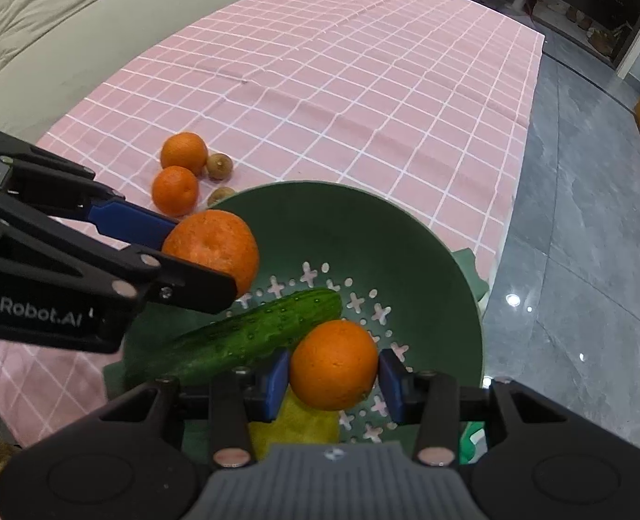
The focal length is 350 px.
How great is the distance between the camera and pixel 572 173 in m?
0.95

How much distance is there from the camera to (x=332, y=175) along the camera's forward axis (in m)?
0.32

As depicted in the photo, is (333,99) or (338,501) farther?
(333,99)

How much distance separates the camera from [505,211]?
314 mm

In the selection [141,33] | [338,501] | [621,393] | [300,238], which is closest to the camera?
[338,501]

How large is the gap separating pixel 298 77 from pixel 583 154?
1.21 m

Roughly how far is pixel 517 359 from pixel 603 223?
2.065ft

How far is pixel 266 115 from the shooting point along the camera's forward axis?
36.1 cm

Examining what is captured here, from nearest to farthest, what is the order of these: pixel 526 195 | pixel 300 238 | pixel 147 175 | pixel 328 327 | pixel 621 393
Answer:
pixel 328 327, pixel 300 238, pixel 147 175, pixel 621 393, pixel 526 195

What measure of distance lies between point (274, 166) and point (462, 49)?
42.7cm

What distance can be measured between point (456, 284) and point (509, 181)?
21.7 cm

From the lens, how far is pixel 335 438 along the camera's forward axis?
6.91 inches

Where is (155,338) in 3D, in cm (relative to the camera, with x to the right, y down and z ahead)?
(-9.3, 4.3, 17.9)

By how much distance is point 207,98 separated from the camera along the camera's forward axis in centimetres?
37.6

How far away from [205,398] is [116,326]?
0.102 feet

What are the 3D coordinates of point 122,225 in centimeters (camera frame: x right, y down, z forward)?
(-9.2, -1.7, 14.3)

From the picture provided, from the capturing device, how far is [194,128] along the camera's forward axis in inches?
13.74

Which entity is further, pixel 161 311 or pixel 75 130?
pixel 75 130

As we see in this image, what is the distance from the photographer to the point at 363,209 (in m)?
0.22

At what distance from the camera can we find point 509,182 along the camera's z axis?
334mm

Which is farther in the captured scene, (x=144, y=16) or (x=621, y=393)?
(x=621, y=393)

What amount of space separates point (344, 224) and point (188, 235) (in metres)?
0.11

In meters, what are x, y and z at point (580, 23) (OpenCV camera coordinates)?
(2.485, -2.365, 2.053)
